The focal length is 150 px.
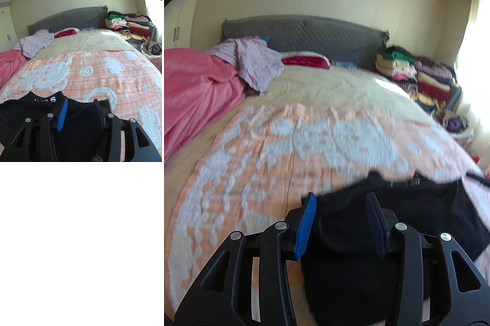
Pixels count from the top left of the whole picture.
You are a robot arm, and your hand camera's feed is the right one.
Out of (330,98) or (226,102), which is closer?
(226,102)

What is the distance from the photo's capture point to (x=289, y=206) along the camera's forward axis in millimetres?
241

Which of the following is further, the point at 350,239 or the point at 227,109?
the point at 227,109

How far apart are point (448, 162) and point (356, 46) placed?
1.729 meters

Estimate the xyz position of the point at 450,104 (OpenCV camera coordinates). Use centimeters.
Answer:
(146.8, -70.1, 132.0)

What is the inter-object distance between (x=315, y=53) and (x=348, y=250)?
1.573m

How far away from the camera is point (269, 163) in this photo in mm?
302

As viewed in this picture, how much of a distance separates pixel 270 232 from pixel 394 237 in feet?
0.207

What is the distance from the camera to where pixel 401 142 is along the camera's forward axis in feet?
1.496

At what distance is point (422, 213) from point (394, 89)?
3.614 ft

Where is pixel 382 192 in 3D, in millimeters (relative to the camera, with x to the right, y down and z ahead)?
(103, 55, 273)

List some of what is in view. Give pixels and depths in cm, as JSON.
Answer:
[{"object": "black garment", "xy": [428, 209], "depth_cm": 25.6}]

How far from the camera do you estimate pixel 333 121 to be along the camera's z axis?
18.35 inches

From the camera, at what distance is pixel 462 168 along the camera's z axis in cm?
41.6

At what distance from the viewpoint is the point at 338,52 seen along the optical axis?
147.2 cm

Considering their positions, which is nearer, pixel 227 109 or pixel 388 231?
pixel 388 231

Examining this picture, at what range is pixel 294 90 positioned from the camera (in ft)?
2.155

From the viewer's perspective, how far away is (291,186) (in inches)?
10.55
